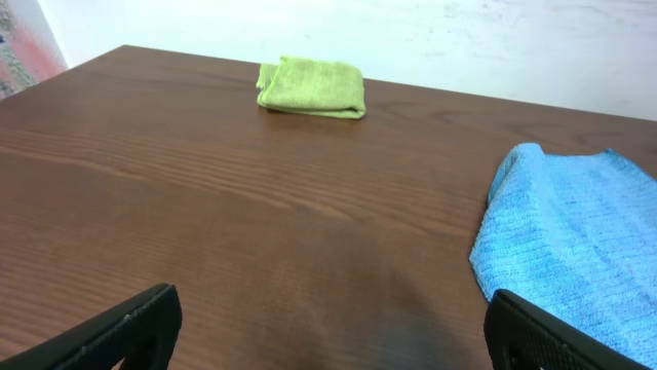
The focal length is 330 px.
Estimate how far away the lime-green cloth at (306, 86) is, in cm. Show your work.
True size ≈ 15.7 cm
Endpoints: (258, 81), (363, 92)
Size in pixels = √((363 − 258)² + (92 − 81)²) = 106 px
Depth = focal length × true size / size in pixels = 330 × 15.7 / 106 = 48.9 cm
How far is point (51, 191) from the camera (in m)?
0.33
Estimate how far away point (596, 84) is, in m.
0.56
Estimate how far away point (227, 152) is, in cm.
39.7
